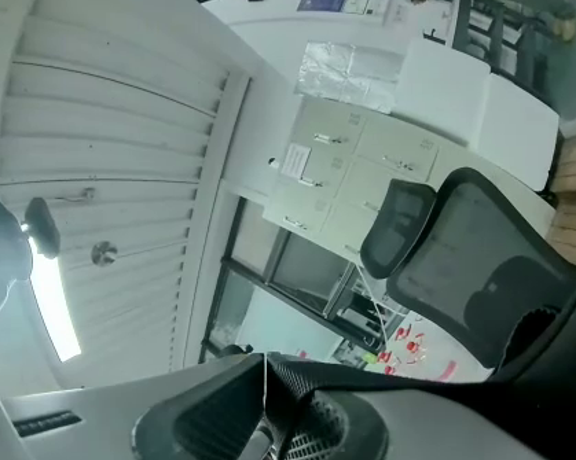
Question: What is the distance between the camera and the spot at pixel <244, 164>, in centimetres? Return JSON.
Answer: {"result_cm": 206.0}

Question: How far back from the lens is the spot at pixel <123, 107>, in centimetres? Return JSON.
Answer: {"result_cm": 115.0}

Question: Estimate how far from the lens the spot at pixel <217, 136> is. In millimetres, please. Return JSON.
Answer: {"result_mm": 2026}

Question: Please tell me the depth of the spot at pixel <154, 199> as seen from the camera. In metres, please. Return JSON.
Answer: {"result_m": 1.733}

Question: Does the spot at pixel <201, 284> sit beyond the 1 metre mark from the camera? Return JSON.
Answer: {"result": true}

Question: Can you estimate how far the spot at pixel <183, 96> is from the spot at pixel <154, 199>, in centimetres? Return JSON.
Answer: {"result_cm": 98.4}

